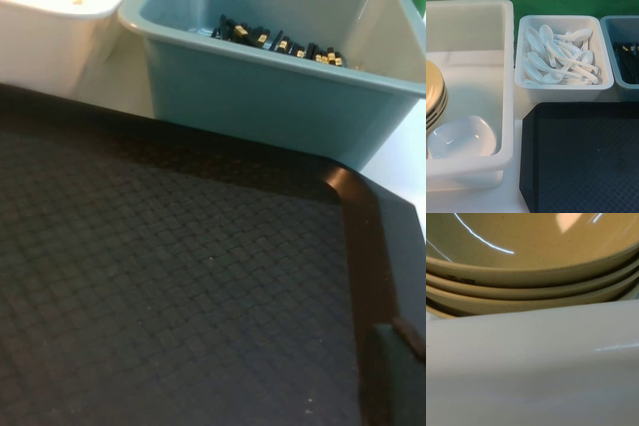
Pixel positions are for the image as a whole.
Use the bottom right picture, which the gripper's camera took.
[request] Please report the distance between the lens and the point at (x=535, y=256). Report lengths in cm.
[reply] 36.2 cm.
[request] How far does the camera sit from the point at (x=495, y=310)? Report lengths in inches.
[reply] I'd say 8.4 in.
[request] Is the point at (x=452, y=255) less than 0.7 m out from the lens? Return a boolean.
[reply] true
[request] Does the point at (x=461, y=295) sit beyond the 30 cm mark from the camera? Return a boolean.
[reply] false
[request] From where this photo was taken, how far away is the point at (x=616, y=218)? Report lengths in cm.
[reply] 32.4 cm from the camera.
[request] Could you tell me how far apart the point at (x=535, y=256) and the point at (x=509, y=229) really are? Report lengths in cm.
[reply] approx 4.2 cm
